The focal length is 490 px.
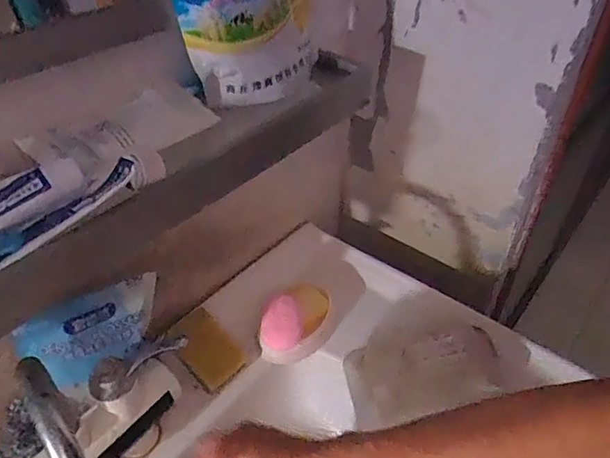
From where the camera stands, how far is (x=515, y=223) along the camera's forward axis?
65.9cm

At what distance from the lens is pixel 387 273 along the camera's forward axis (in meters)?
0.72

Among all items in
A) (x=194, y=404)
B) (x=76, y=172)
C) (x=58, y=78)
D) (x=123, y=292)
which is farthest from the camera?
(x=194, y=404)

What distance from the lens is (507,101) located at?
575mm

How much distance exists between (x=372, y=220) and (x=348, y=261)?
0.396 ft

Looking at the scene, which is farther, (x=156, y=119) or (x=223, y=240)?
(x=223, y=240)

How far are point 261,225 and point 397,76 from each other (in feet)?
0.91

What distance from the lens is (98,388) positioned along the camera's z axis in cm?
46.3

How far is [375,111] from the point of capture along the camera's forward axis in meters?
0.69

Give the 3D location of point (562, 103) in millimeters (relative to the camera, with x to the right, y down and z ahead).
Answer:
(286, -139, 544)

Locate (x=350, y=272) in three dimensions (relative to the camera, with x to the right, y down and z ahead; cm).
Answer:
(6.9, 6.6, 73.7)

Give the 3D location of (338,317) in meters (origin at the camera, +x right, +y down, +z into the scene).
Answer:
(0.050, 0.130, 0.725)

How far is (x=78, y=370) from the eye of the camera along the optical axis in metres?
0.49

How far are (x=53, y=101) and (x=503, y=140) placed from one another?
49.3 cm

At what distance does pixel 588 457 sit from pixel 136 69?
475mm

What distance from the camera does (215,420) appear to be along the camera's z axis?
587mm

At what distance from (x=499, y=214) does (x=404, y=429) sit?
37.0 centimetres

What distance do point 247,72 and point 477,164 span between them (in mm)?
339

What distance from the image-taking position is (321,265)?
78.0 cm

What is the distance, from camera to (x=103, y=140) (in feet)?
1.31

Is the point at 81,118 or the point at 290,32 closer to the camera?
the point at 81,118

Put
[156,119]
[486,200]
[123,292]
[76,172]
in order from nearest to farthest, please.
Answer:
[76,172], [156,119], [123,292], [486,200]

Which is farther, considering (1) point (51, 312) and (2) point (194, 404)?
(2) point (194, 404)
